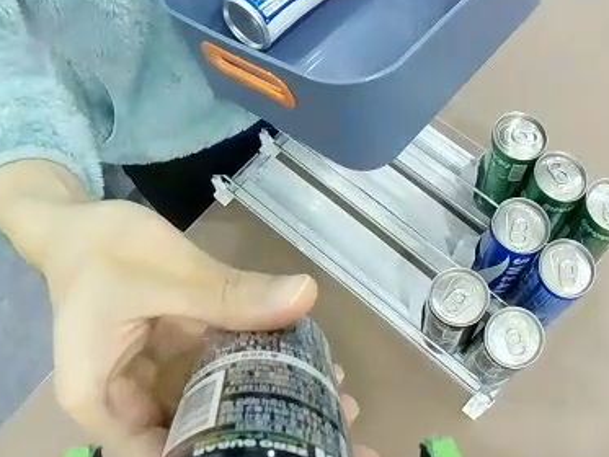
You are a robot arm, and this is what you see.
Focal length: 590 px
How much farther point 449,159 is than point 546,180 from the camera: 16.9 centimeters.
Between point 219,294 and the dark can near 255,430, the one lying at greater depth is point 219,294.
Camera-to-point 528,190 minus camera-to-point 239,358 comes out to 34.3 centimeters.
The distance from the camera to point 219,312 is 20.5 centimeters.
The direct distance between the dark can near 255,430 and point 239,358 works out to 5.3 centimeters.
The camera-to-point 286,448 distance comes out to 12.0 centimeters.
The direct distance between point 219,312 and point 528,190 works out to 40.3 centimeters.
